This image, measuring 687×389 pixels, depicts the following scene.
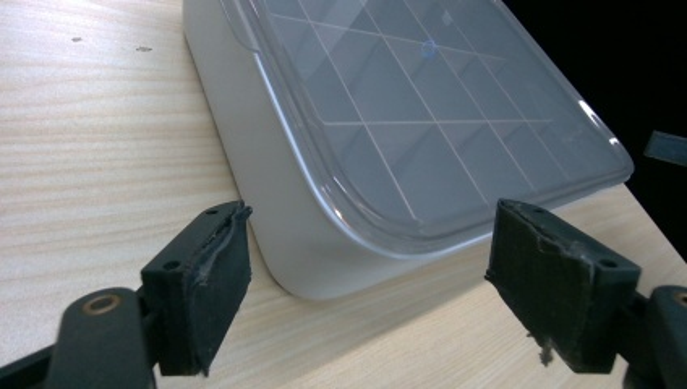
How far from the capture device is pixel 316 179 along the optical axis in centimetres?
12.2

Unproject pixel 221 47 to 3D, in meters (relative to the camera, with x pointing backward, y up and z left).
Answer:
(-0.181, 0.076, 0.063)

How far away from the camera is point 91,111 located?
17.8cm

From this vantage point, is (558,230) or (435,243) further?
(435,243)

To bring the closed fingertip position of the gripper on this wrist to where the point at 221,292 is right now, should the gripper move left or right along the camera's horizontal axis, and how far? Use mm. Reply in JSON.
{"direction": "left", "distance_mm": 37}

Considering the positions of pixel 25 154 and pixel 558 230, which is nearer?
pixel 558 230

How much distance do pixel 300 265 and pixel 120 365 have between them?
0.348 ft

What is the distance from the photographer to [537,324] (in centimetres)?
7.9

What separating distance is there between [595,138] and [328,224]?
0.903 feet

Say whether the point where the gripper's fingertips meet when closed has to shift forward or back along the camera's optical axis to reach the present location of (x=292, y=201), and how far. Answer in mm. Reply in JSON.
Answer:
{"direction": "forward", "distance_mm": 30}

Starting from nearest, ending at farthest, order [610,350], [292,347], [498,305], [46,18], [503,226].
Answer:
[610,350] → [503,226] → [292,347] → [46,18] → [498,305]

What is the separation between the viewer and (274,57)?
141 mm

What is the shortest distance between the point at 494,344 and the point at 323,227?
0.578 feet

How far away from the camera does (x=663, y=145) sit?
333 millimetres

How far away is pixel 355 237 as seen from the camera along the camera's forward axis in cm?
12.0

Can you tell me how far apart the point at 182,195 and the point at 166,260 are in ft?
0.403

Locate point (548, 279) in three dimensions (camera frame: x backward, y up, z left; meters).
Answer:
(-0.075, -0.018, -0.044)

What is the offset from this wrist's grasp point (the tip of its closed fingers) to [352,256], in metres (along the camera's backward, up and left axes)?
(-0.017, -0.016, 0.006)

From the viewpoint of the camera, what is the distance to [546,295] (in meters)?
0.076

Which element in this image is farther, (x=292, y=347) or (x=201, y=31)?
(x=201, y=31)

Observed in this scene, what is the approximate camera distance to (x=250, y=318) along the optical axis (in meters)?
0.166

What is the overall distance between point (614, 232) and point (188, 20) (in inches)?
19.84

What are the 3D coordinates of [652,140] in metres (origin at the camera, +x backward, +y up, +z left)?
(-0.338, 0.053, -0.299)

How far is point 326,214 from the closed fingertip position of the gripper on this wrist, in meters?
0.017

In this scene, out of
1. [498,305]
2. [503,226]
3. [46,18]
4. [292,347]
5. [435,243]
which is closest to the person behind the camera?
[503,226]

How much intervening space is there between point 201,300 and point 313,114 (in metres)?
0.084

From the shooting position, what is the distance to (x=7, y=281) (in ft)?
0.426
